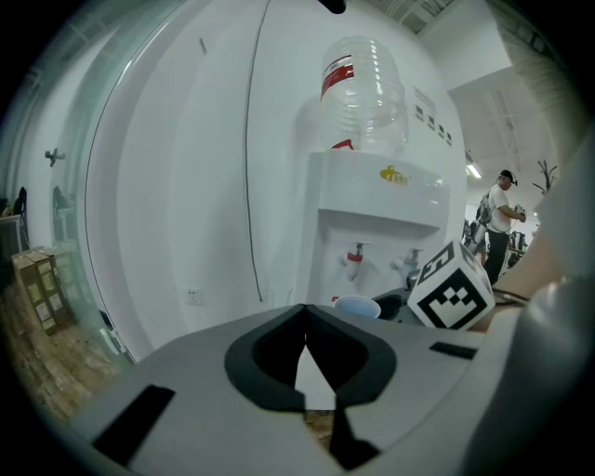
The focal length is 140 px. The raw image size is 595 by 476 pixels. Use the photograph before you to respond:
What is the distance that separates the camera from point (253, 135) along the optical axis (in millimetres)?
400

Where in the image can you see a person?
(503, 210)

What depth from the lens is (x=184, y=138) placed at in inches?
13.66

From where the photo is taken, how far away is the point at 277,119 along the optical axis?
40.3cm

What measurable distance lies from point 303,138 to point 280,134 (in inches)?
3.25

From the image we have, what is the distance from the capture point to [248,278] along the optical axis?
0.488 m

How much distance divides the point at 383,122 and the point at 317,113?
0.262 m

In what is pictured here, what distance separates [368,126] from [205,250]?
0.623m

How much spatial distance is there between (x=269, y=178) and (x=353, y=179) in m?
0.317

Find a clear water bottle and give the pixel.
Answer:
(363,93)

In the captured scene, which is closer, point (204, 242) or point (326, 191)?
point (326, 191)

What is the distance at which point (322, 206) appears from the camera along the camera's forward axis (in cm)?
21.7

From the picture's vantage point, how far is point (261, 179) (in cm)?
43.7

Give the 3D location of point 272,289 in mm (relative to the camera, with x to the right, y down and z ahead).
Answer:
(-97, 196, 506)

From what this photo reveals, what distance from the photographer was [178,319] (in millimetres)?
470

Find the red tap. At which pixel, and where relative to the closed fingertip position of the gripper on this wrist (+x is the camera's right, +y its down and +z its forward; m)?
(356, 258), offset (0.084, -0.020, 0.101)

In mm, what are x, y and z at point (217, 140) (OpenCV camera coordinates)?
(-274, -327, 378)

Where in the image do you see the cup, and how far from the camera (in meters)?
(356, 306), 0.220 meters

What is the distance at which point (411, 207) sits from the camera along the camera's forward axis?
20.3 cm

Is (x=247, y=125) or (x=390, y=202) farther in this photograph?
(x=247, y=125)

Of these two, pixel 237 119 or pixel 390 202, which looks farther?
pixel 237 119
